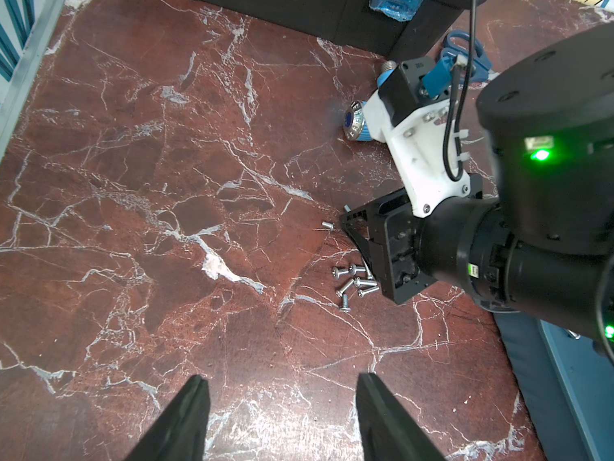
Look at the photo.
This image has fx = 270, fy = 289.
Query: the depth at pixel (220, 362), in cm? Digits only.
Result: 25.3
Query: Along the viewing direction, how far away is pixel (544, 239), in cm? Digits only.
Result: 12.6
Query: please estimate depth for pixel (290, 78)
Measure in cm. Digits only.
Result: 32.3
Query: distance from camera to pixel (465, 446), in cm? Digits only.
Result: 29.0
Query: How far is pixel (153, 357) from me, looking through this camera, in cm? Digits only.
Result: 24.1
